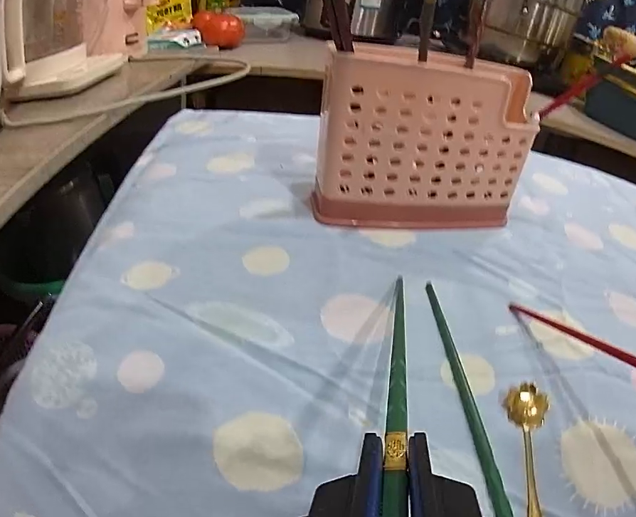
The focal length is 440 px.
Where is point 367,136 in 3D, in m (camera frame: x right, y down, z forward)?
(0.035, -0.095, 0.328)

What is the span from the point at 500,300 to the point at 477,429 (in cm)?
12.2

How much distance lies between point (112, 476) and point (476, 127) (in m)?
0.345

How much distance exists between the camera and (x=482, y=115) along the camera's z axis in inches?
12.61

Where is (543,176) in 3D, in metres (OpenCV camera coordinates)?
(0.288, -0.117, 0.513)

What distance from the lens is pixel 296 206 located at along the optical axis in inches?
15.45

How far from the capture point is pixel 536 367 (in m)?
0.255

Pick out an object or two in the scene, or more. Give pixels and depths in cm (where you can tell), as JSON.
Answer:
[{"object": "green chopstick", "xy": [396, 368]}, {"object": "pink utensil holder", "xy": [423, 147], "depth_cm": 33.8}, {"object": "blue spotted cloth", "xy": [252, 332], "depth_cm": 26.9}, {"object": "gold spoon", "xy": [526, 432], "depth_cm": 21.5}]

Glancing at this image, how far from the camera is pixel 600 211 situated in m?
0.458

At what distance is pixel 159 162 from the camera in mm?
463

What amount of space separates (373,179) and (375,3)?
754mm

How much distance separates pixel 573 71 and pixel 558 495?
1.103 m

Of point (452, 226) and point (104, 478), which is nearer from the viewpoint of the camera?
point (104, 478)

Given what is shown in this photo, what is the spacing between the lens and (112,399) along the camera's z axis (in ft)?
0.732

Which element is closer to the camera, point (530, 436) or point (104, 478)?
point (104, 478)

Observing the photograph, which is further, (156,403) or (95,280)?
(95,280)

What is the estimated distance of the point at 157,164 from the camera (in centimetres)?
46.0

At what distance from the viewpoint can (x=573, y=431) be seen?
0.703 ft
